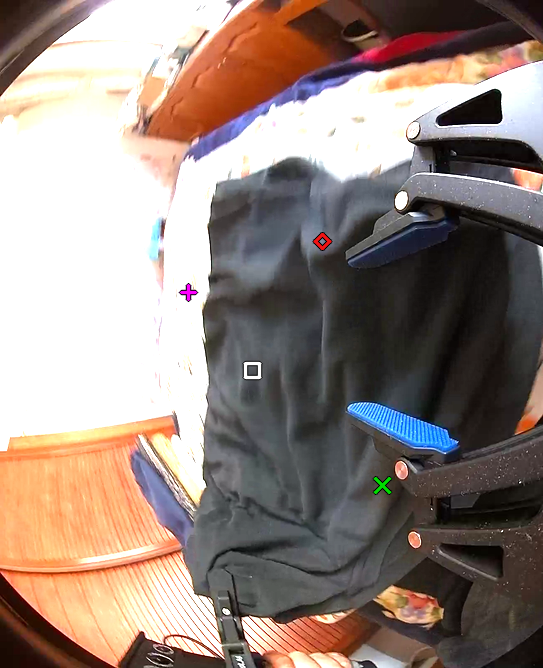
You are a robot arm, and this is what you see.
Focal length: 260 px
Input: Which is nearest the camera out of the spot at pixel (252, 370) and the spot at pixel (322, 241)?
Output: the spot at pixel (322, 241)
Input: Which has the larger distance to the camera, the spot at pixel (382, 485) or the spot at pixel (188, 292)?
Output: the spot at pixel (188, 292)
